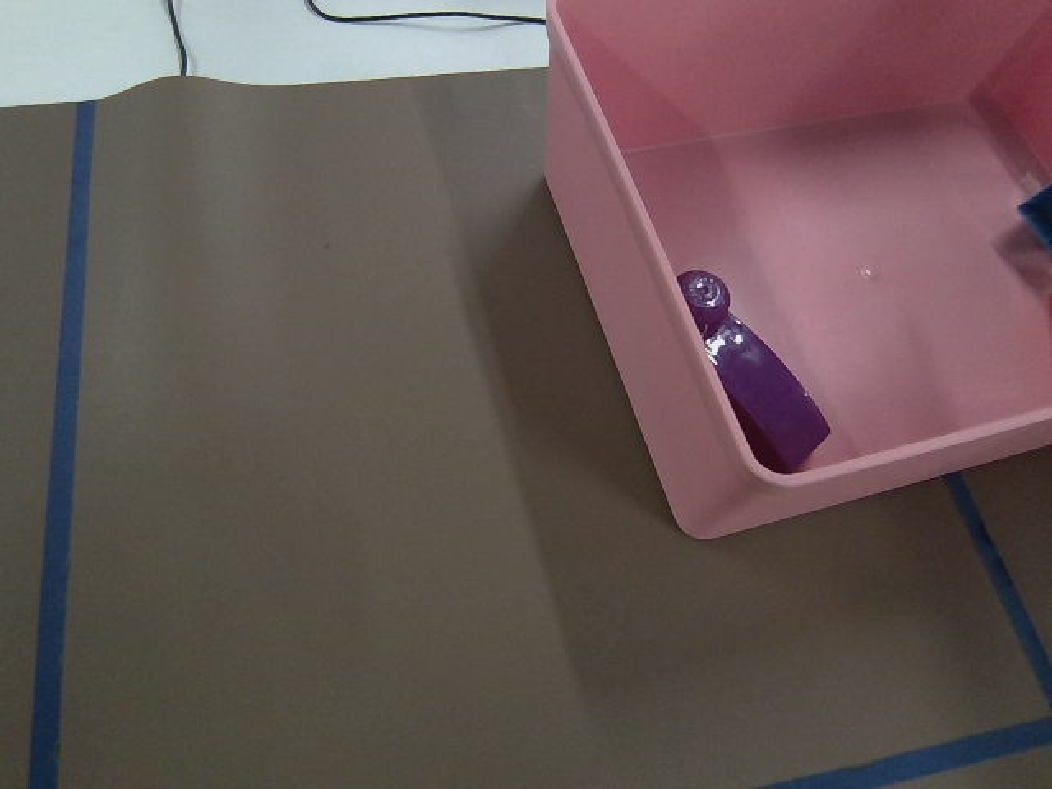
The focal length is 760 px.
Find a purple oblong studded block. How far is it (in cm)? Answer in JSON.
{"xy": [783, 423], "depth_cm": 33.1}
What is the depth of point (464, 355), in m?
0.369
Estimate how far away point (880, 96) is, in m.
0.455
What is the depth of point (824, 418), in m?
0.340
